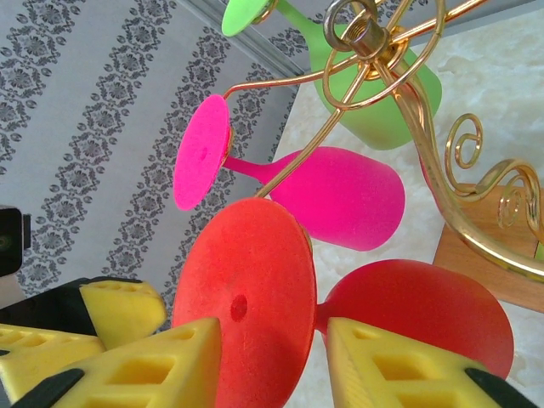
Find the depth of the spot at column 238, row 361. 0.103 metres
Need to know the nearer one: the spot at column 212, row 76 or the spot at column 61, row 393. the spot at column 61, row 393
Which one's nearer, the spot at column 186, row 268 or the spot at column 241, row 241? the spot at column 241, row 241
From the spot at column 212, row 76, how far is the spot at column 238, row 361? 0.723 metres
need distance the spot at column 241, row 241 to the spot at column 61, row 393 0.070 metres
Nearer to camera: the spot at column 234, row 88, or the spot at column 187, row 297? the spot at column 187, row 297
